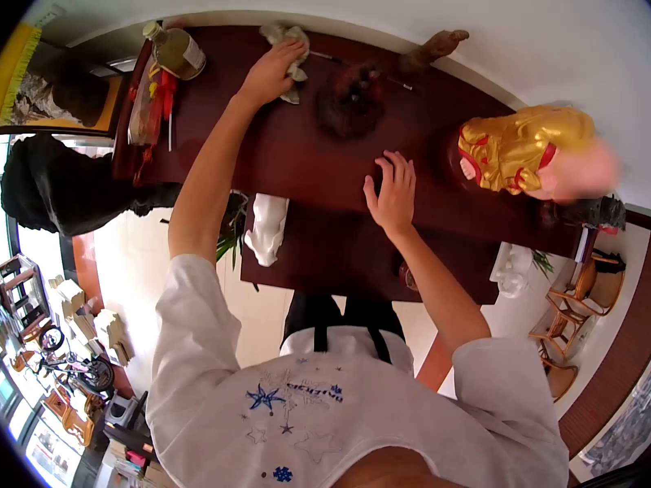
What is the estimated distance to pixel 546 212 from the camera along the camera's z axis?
0.509m

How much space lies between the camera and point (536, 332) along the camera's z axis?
1976 millimetres

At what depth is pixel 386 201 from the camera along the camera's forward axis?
1.578 ft

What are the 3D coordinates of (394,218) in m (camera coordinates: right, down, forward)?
(0.137, -0.051, 0.480)

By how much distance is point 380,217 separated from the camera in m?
0.493

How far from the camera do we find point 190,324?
0.221m

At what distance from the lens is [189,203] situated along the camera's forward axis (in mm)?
308

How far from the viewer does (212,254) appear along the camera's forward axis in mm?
316

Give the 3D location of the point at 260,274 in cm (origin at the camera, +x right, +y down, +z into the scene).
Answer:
(-22.0, 10.4, 83.1)

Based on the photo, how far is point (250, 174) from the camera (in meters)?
0.589

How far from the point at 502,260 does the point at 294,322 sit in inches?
34.35

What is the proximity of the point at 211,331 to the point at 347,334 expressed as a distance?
0.443 m

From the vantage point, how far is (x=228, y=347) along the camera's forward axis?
0.257 metres

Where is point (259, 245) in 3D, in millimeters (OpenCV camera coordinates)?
(-163, 5, 602)

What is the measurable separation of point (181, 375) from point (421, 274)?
1.311ft
